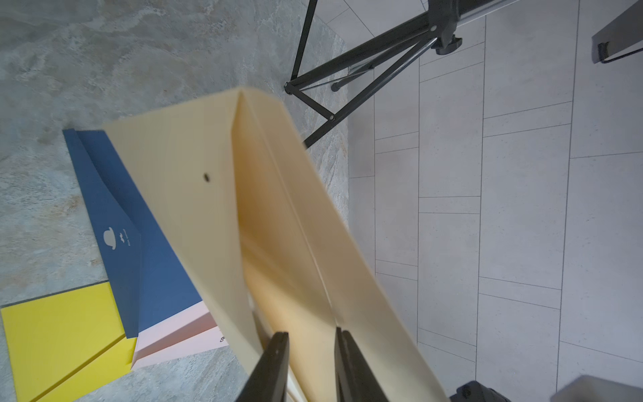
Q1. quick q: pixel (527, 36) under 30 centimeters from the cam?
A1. No

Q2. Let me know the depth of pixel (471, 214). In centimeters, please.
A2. 51.8 centimeters

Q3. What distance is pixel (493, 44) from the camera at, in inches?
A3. 18.7 inches

